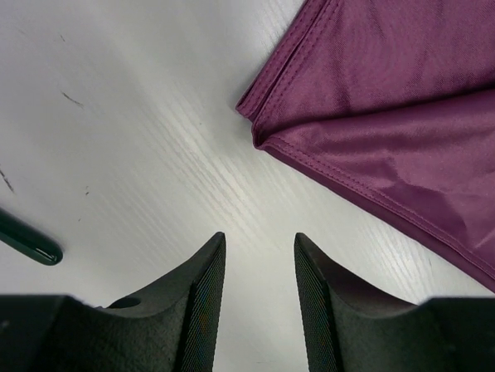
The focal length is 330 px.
Query: distance from fingertips to the dark green utensil handle? In cm, please. Return JSON.
Result: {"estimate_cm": 15.0}
